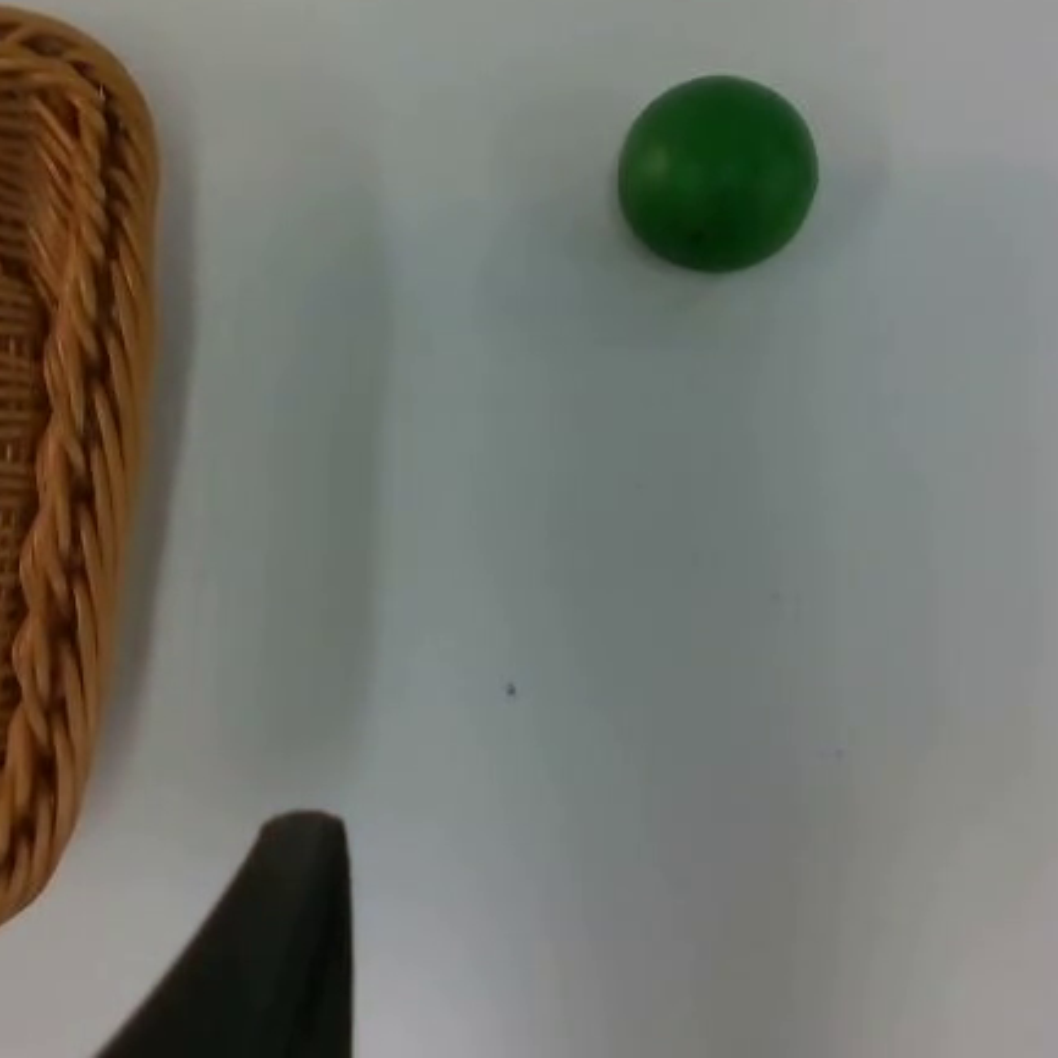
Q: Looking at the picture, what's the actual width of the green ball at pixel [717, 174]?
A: Close to 4 cm.
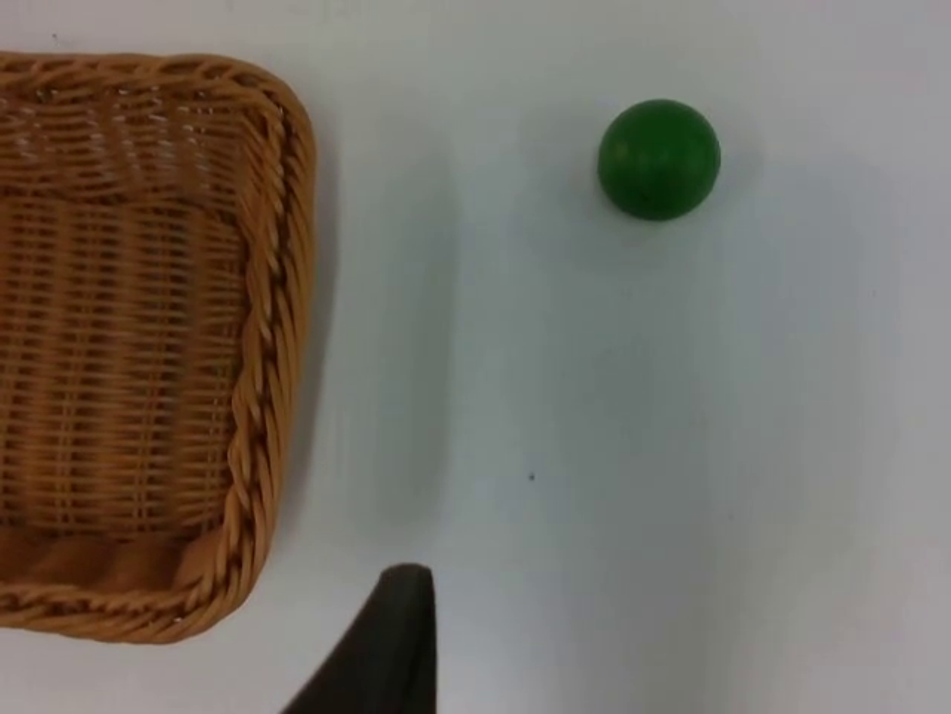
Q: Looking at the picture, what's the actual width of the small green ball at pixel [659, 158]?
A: Close to 4 cm.
